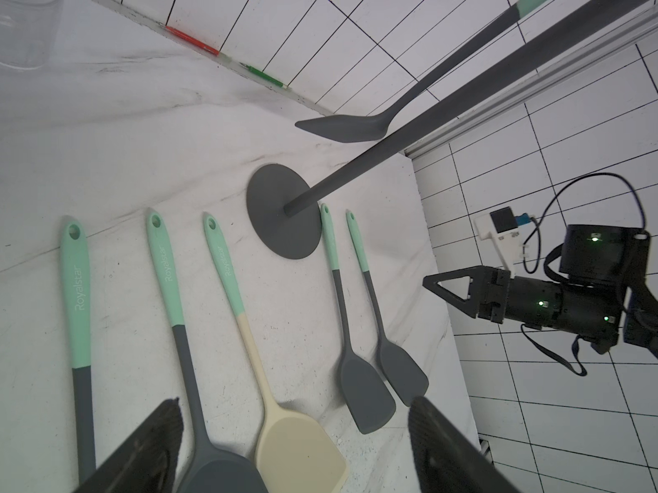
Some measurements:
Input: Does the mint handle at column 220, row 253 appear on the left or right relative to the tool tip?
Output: Left.
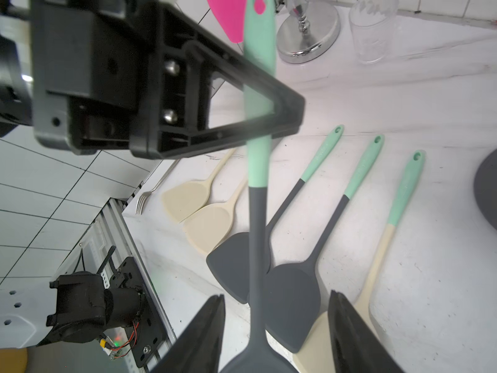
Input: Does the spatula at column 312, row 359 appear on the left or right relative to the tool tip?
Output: Right.
